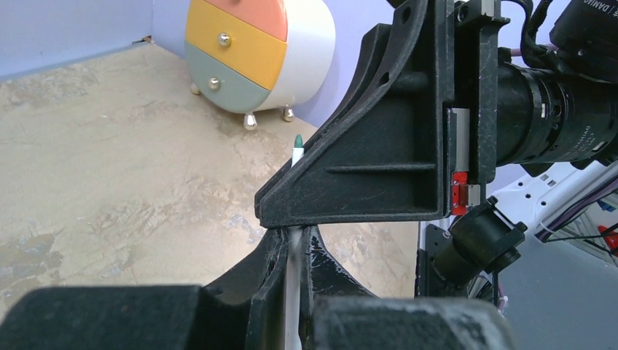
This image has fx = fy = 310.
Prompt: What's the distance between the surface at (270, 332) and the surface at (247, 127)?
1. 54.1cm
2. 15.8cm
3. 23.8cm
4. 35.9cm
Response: 1

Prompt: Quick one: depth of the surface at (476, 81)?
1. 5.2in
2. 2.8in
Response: 1

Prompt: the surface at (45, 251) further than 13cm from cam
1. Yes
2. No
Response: 1

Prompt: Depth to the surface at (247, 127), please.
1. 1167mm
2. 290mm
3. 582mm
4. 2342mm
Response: 3

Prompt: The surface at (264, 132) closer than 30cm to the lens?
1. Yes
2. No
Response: 2

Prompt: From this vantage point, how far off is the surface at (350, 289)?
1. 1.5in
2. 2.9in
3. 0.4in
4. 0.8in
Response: 2

